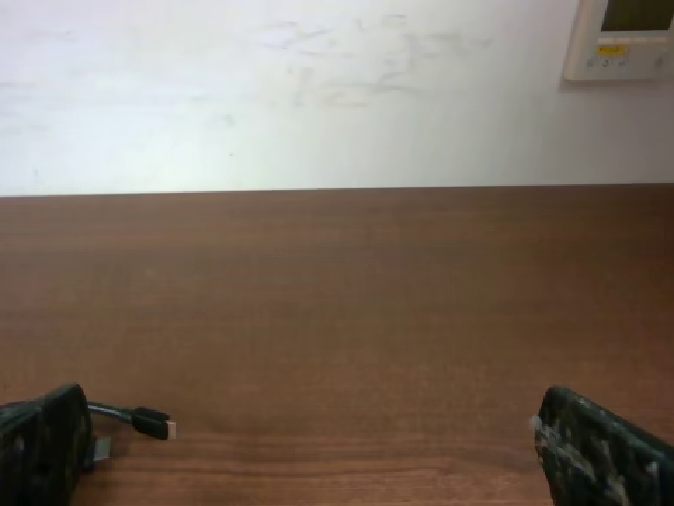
Operator: between the wall panel seen at [641, 35] and the coil seen at [152, 422] which is further from camera
(A) the coil
(B) the wall panel
Robot: (B)
Operator: What's the as-the-crow-flies distance from the wall panel seen at [641, 35] to the coil seen at [152, 422]?
(A) 0.646 m
(B) 0.381 m
Robot: (A)
Operator: Going by depth from the camera, is the spot at pixel [284, 110] the nearer one relative to the spot at pixel [413, 472]?
(A) Yes
(B) No
Robot: (B)
Operator: The spot at pixel [434, 316] is how far from the camera?
(A) 2.264 m
(B) 0.391 m
(C) 1.260 m
(D) 0.702 m
Robot: (B)
Operator: Which one is more distant from the lens: the spot at pixel [444, 23] or the spot at pixel [107, 416]?
(A) the spot at pixel [107, 416]
(B) the spot at pixel [444, 23]
Robot: (B)
Operator: Depth of the spot at pixel [596, 115] from the viewer?
(A) 0.598 m
(B) 2.851 m
(C) 1.305 m
Robot: (A)
Operator: distance camera the spot at pixel [493, 169]
(A) 0.435 m
(B) 1.291 m
(C) 0.899 m
(D) 0.625 m
Robot: (D)
